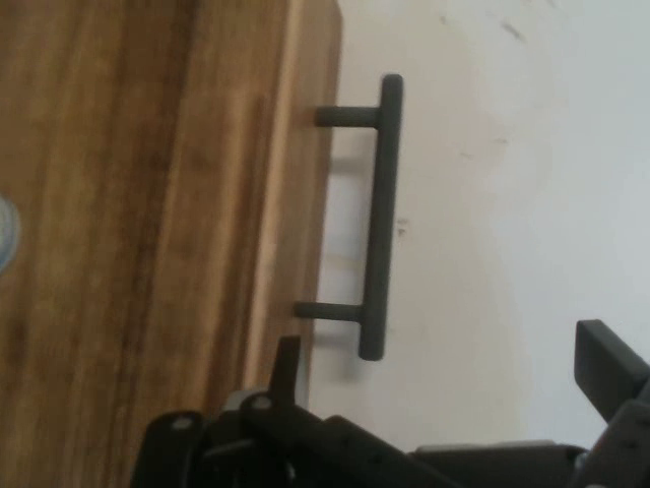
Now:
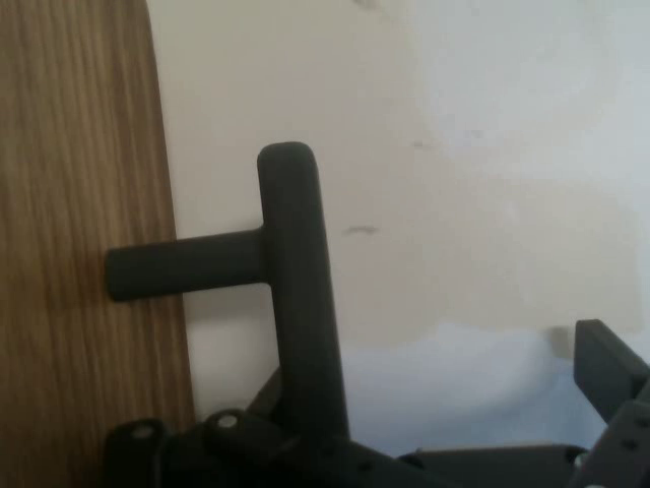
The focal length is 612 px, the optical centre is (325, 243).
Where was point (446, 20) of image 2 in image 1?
[565, 40]
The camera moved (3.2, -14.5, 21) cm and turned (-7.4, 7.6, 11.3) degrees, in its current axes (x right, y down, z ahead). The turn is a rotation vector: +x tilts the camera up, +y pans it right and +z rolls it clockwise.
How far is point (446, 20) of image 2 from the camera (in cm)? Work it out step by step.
Same point in image 1: (565, 40)
Lens distortion: small
Without the rotation = (565, 40) rotated by (7.4, -7.6, -11.3) degrees = (434, -79)
Shift in y = -79 − 20 = -99 px
Pixels from centre = -79 − 243 = -322 px
Depth = (focal length × move down − pixels from centre × move ahead) ÷ shift = (612 × (-14.5) − (-322) × 21) ÷ (-99) = (-8874 − (-6762)) ÷ (-99) = -2112 ÷ (-99) = 21.3 cm
